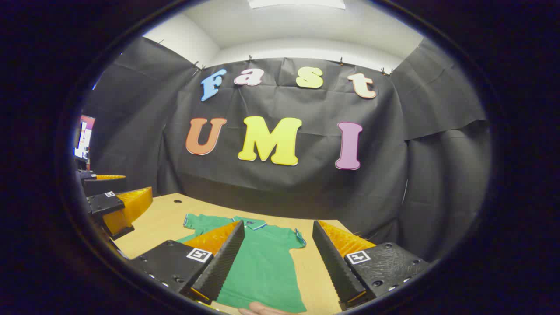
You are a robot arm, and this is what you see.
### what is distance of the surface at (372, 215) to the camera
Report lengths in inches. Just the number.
25.4

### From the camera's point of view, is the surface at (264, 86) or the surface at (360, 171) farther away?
surface at (264, 86)

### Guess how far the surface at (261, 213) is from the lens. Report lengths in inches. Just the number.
30.7

